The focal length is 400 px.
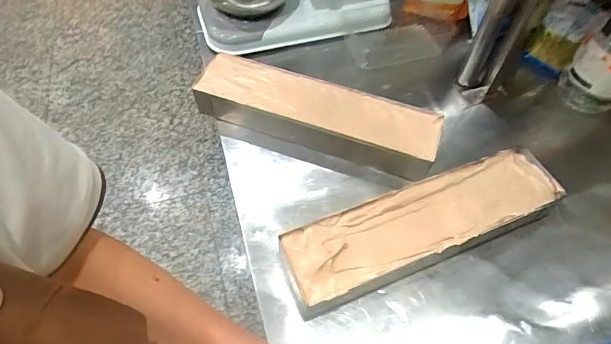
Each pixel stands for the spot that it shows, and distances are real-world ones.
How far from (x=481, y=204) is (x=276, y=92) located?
360mm

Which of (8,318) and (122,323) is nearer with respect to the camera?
(8,318)

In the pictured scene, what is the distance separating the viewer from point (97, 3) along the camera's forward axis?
241.2cm

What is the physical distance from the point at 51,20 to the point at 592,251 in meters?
2.668

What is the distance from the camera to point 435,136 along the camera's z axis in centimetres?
61.5

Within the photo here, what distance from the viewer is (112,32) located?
2105 mm

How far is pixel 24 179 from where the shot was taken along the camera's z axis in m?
0.235

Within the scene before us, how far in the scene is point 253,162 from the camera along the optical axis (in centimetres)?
65.4

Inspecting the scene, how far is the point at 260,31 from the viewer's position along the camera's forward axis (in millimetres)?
795

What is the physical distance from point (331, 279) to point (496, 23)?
0.523 metres

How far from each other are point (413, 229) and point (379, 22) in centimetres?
49.3

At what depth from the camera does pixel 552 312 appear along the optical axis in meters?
0.527

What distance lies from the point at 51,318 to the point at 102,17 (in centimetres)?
238.3

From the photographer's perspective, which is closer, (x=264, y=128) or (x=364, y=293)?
(x=364, y=293)

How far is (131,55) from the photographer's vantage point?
2013 mm

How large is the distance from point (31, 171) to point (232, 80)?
0.455 m

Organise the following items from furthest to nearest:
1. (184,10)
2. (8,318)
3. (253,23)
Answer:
(184,10) → (253,23) → (8,318)

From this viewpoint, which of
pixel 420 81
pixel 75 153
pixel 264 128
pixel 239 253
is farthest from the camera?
pixel 239 253

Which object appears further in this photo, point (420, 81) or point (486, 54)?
point (420, 81)

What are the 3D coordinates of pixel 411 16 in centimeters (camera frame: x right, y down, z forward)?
(23.9, -35.0, 89.1)

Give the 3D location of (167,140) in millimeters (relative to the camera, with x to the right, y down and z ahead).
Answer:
(-592, -137, 1701)

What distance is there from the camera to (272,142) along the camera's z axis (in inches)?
27.37

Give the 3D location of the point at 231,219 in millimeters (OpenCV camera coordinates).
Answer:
(-283, 183, 1517)
